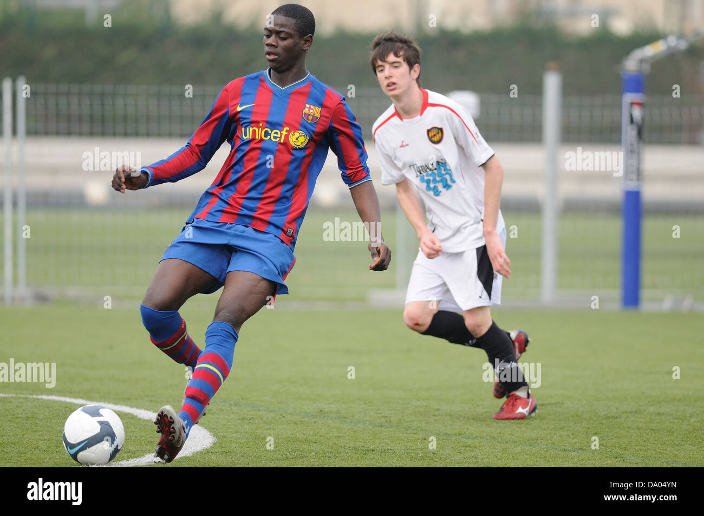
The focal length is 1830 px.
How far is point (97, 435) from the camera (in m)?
8.19
